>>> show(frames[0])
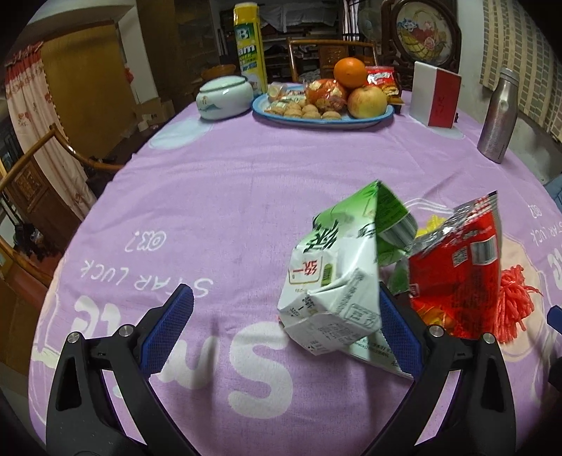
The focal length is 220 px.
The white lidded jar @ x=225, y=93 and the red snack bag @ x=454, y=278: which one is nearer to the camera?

red snack bag

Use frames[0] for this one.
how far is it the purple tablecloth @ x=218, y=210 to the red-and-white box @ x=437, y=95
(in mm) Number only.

481

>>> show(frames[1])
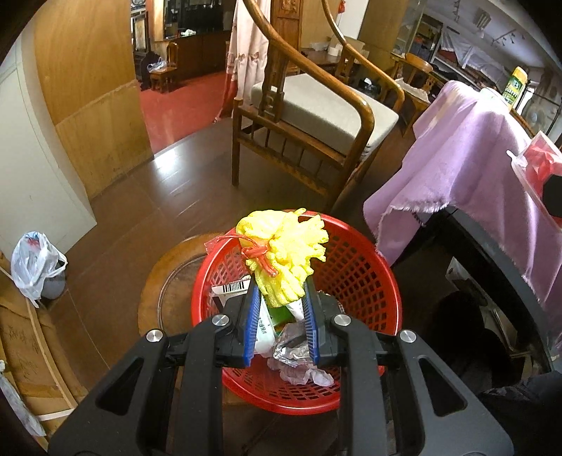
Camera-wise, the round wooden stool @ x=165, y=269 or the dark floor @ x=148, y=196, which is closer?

round wooden stool

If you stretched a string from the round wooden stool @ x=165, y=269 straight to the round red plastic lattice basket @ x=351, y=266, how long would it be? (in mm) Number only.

315

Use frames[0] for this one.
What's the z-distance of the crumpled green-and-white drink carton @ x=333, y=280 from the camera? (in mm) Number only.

74

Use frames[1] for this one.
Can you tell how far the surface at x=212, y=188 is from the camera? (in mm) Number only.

1023

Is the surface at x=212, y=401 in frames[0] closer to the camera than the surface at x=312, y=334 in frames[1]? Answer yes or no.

No.

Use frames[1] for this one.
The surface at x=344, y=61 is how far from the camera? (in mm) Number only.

770

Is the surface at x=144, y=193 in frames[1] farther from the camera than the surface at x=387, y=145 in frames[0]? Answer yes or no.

Yes.

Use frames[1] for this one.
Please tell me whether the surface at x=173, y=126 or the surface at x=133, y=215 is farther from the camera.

surface at x=173, y=126

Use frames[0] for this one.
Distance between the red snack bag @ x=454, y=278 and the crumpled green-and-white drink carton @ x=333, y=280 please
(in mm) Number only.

81

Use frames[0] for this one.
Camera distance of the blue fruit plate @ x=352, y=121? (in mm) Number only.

318

